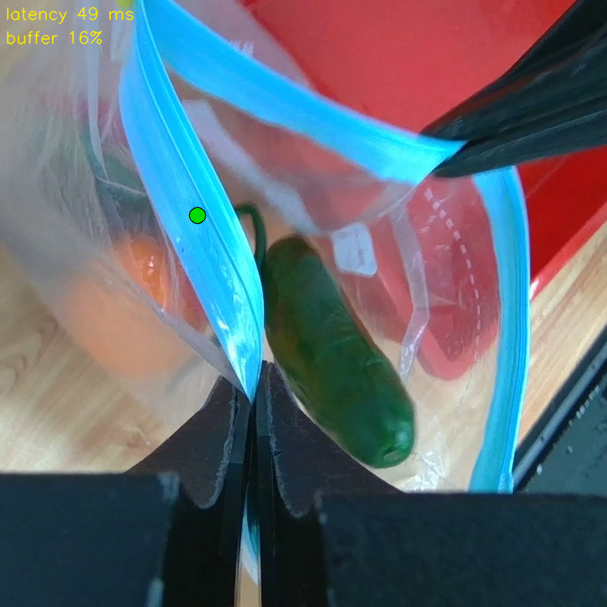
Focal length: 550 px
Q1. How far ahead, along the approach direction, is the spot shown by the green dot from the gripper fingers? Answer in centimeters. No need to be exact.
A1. ~1 centimeter

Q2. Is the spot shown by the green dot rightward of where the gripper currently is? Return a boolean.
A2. false

